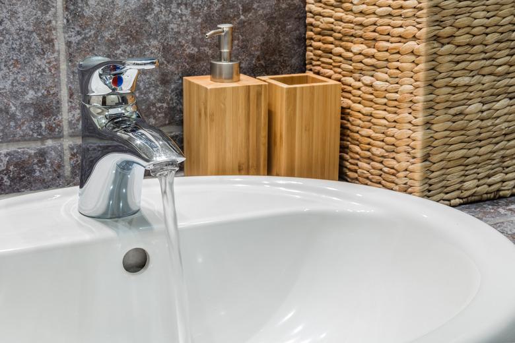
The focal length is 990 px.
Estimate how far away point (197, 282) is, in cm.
96.2
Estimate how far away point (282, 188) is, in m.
1.024
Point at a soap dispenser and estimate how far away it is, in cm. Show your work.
Position in the image: (225, 117)
Opposite edges: (222, 24), (226, 174)
Span in the image = sqrt((226 - 222)^2 + (174 - 24)^2) = 150 px
Physical span: about 16.1 cm
Distance = focal length * physical span / span in the image = 990 * 16.1 / 150 = 106.3 cm
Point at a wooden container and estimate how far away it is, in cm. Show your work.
Position in the image: (303, 125)
Opposite edges: (299, 74), (307, 177)
Span in the image = sqrt((307 - 299)^2 + (177 - 74)^2) = 103 px
Physical span: about 11.2 cm
Distance = focal length * physical span / span in the image = 990 * 11.2 / 103 = 107.7 cm
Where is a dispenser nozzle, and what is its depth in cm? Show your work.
Position in the image: (226, 52)
Opposite edges: (222, 24), (226, 82)
Span in the image = sqrt((226 - 222)^2 + (82 - 24)^2) = 58 px
Physical span: about 6.2 cm
Distance = focal length * physical span / span in the image = 990 * 6.2 / 58 = 105.8 cm
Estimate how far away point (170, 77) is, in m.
1.093
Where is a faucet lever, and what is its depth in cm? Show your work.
Position in the image: (110, 76)
Opposite edges: (80, 84), (158, 62)
Span in the image = sqrt((158 - 80)^2 + (84 - 62)^2) = 81 px
Physical span: about 7.5 cm
Distance = focal length * physical span / span in the image = 990 * 7.5 / 81 = 91.7 cm
